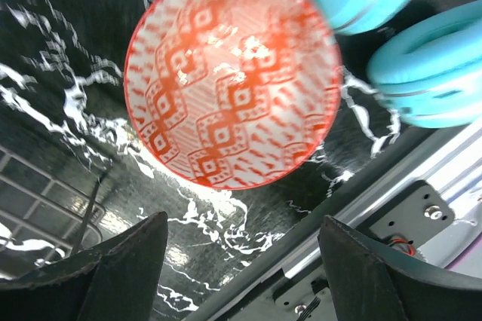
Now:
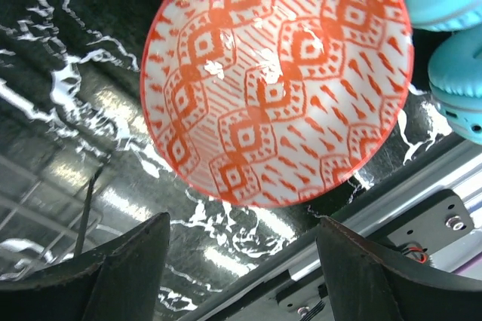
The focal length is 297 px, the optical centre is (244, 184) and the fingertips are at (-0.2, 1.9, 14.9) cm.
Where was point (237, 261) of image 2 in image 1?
[230, 258]
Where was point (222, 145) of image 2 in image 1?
[201, 142]
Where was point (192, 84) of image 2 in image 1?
[172, 92]
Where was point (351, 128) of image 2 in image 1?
[305, 119]
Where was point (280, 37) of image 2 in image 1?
[241, 52]
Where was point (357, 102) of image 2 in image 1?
[308, 98]
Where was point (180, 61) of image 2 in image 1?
[160, 74]
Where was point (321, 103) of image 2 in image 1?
[282, 103]
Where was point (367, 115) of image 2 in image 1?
[315, 107]
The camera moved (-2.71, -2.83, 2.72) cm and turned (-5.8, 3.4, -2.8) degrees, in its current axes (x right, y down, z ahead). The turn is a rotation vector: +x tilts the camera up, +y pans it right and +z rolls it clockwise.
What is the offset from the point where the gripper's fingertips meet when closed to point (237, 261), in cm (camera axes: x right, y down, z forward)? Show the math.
Same point in image 1: (230, 258)
Lens distortion: small
Without the rotation = (230, 258) rotated by (5.8, -3.4, 2.8) degrees = (210, 226)
Parallax in y = 226 - 261 = -35 px
Pixels from centre = 226 - 184 = 42 px
Depth = (focal length * move down - pixels from centre * move ahead) / parallax = (297 * (-2.83) - 42 * 2.72) / (-35) = (-840.51 - 114.24) / (-35) = -954.75 / (-35) = 27.3 cm
Right of the camera = (x - centre x) * depth / focal length = (237 - 244) * 27.3 / 297 = -0.6 cm
Down from the camera = (y - centre y) * depth / focal length = (261 - 184) * 27.3 / 297 = 7.1 cm
Offset = (right, down, depth) - fingertips = (-0.6, 7.1, 27.3) - (-0.2, 1.9, 14.9) = (-0.4, 5.2, 12.4) cm
Would closing now pinch that exact spot? no
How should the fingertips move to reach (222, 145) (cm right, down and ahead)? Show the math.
Same point in image 1: (201, 142)
Lens distortion: small
Without the rotation = (201, 142) rotated by (5.8, -3.4, 2.8) degrees = (185, 108)
Parallax in x = 185 - 222 = -37 px
Pixels from centre = 185 - 244 = -59 px
Depth = (focal length * move right - pixels from centre * move ahead) / parallax = (297 * (-2.71) - (-59) * 2.72) / (-37) = (-804.87 - (-160.48)) / (-37) = -644.39 / (-37) = 17.4 cm
Right of the camera = (x - centre x) * depth / focal length = (222 - 244) * 17.4 / 297 = -1.3 cm
Down from the camera = (y - centre y) * depth / focal length = (145 - 184) * 17.4 / 297 = -2.3 cm
Offset = (right, down, depth) - fingertips = (-1.3, -2.3, 17.4) - (-0.2, 1.9, 14.9) = (-1.1, -4.2, 2.5) cm
Would closing now pinch that exact spot? no
